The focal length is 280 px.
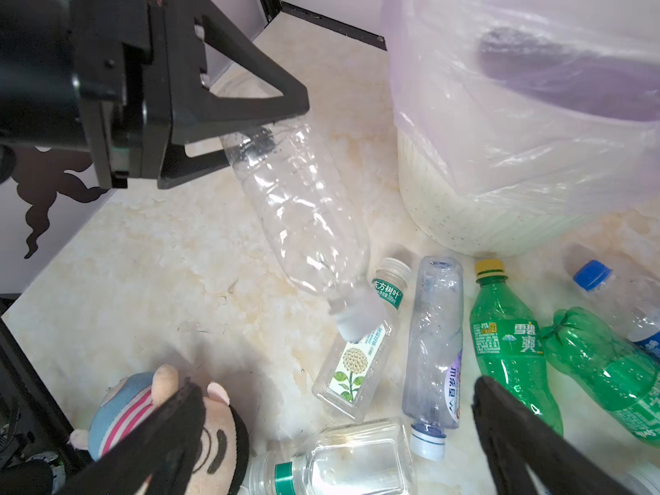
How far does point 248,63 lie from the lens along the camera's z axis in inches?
5.72

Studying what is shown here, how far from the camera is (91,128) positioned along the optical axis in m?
0.106

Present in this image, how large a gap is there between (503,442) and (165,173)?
0.640ft

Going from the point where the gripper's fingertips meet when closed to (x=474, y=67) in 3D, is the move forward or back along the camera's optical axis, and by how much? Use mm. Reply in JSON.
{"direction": "forward", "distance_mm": 21}

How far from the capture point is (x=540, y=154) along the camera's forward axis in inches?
5.21

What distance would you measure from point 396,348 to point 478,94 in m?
0.275

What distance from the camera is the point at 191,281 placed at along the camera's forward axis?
0.407 m

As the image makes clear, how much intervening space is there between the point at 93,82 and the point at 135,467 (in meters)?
0.106

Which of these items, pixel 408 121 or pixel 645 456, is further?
pixel 645 456

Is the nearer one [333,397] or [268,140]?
[268,140]

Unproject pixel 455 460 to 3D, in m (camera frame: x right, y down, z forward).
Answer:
(0.130, 0.205, 0.293)

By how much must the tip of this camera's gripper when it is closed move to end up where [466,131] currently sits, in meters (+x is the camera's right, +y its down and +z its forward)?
(0.070, -0.103, 0.044)

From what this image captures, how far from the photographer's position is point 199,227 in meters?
0.431

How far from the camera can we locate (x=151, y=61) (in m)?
0.107

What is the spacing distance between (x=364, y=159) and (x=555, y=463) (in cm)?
39.4

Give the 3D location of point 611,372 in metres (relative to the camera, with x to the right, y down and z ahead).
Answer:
(0.251, 0.104, 0.246)

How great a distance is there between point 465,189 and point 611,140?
0.065 metres

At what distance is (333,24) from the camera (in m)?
0.523

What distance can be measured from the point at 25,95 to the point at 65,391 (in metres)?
0.443

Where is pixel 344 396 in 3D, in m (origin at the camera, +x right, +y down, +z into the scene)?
(0.014, 0.131, 0.269)

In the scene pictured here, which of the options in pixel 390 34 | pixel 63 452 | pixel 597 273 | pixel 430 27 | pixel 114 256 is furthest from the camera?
pixel 114 256

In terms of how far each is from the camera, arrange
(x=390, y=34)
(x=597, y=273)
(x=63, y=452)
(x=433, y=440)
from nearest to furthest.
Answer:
(x=390, y=34) < (x=433, y=440) < (x=597, y=273) < (x=63, y=452)

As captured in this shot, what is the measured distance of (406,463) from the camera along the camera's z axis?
25.2cm

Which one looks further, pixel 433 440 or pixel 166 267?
pixel 166 267

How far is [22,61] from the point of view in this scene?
0.325ft

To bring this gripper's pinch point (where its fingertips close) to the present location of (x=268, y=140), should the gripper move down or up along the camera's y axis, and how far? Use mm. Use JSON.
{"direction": "up", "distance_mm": 104}

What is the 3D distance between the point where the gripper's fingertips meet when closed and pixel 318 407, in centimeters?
26.7
